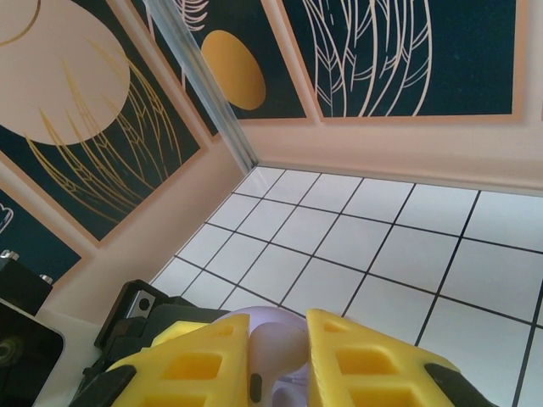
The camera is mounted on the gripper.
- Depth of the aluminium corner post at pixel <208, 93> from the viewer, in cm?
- Roughly 77.7 cm from the viewpoint.
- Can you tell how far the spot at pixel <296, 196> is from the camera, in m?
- Close to 0.696 m.
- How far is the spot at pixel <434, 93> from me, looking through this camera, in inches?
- About 19.3 in from the camera.
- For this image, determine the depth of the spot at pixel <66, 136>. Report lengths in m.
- Estimated at 0.602 m.
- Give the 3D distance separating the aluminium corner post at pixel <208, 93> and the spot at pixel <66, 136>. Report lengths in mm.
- 315 mm
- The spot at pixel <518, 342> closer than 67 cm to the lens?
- yes
